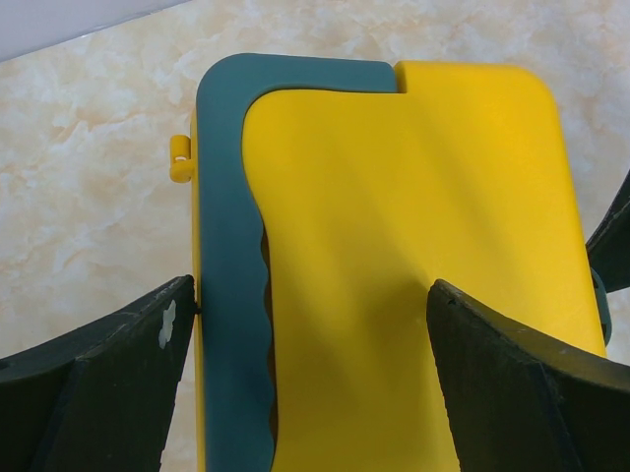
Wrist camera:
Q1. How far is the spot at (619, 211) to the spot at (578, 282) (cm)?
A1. approximately 6.8 cm

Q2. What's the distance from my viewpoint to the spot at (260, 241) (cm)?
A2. approximately 14.1 cm

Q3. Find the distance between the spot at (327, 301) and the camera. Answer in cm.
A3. approximately 14.2 cm

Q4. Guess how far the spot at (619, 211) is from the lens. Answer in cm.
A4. approximately 20.4 cm

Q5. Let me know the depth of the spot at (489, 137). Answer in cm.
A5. approximately 16.6 cm

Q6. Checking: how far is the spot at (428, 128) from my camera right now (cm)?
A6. approximately 16.0 cm

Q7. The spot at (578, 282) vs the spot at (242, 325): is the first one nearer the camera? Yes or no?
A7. no

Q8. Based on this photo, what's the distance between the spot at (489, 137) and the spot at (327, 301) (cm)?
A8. approximately 9.1 cm

